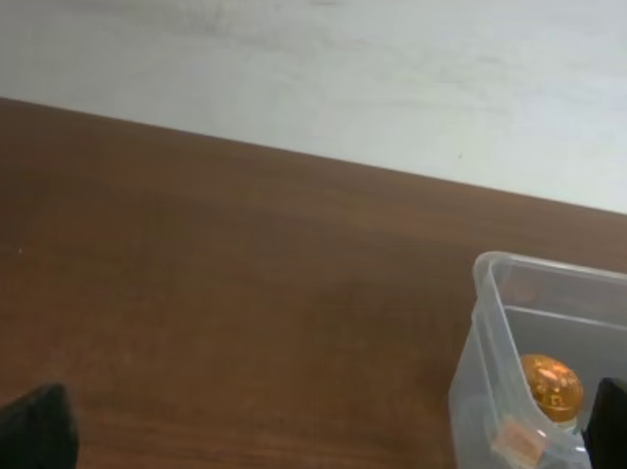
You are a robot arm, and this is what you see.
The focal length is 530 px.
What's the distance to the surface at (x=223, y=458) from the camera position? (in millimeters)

Approx. 279 millimetres

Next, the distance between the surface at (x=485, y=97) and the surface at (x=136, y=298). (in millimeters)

Approx. 433 millimetres

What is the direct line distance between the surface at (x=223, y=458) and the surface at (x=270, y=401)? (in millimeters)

Approx. 46 millimetres

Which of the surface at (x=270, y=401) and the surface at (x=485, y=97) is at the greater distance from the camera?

The surface at (x=485, y=97)

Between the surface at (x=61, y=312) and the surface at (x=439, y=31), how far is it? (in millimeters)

Approx. 452 millimetres

